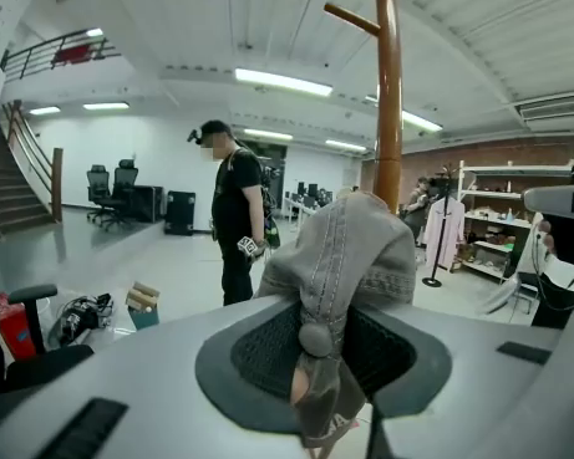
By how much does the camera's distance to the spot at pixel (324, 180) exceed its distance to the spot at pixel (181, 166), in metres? Close to 1.91 m.
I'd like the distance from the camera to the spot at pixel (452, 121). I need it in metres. 2.35 m or so.
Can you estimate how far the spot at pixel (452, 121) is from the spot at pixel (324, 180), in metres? roughly 3.71 m
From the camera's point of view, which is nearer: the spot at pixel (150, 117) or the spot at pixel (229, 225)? The spot at pixel (229, 225) is nearer.
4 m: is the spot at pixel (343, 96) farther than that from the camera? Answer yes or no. No
